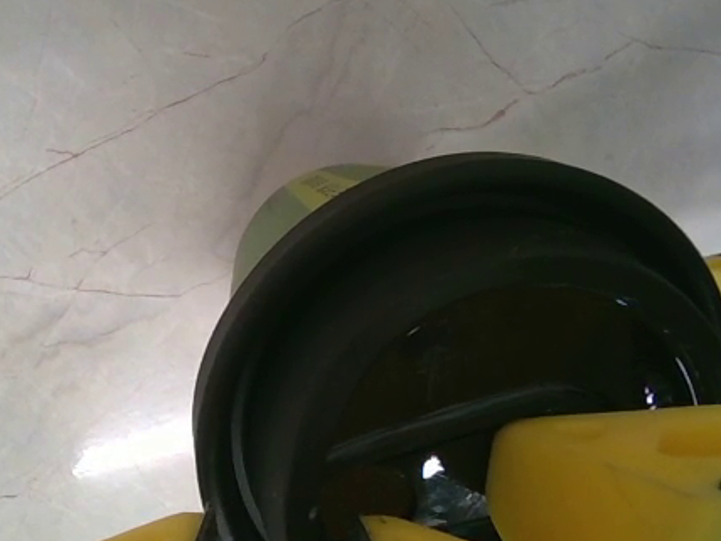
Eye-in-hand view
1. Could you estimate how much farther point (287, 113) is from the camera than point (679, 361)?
9.3 cm
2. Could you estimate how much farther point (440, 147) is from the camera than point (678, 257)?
10.1 cm
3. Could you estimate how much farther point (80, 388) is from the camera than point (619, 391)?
10.0 cm
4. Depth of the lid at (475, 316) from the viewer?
9.0 cm
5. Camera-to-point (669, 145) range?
22.5 cm
